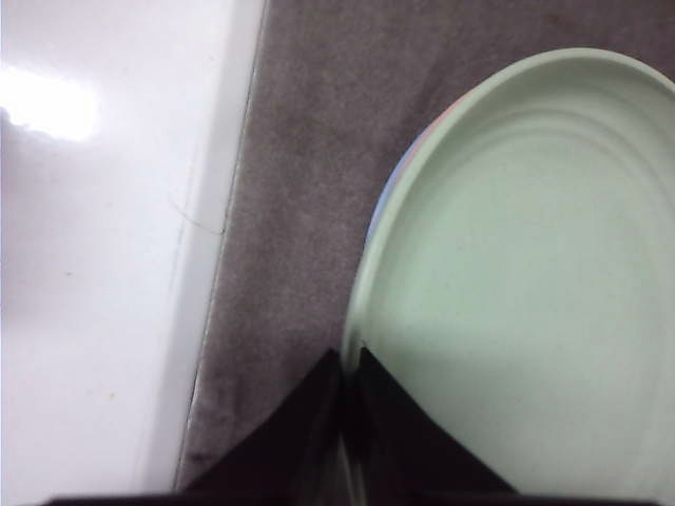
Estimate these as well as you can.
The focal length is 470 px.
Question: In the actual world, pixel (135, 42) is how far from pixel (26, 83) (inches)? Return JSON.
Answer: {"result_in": 1.7}

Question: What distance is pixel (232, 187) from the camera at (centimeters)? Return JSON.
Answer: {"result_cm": 20.4}

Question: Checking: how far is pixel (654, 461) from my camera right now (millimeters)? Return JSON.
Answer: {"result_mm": 172}

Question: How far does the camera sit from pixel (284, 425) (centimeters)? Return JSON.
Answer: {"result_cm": 8.4}

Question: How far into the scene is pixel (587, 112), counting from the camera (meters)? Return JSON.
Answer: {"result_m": 0.137}

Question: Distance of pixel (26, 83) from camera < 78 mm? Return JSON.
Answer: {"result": false}

